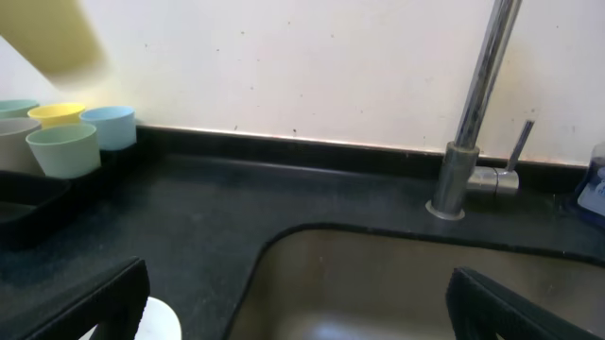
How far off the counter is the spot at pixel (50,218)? Approximately 2.0 cm
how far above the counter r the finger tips Approximately 16.8 cm
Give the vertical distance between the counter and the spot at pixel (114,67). Approximately 14.3 cm
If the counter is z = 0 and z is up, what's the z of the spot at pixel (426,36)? Approximately 20.9 cm
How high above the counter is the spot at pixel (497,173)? Approximately 6.5 cm
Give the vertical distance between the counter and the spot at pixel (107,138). Approximately 5.8 cm
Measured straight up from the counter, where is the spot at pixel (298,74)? Approximately 14.9 cm
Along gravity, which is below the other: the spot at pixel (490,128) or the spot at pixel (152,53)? The spot at pixel (490,128)
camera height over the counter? Approximately 24.2 cm
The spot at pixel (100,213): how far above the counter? Approximately 0.0 cm
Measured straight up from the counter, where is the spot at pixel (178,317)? Approximately 0.0 cm
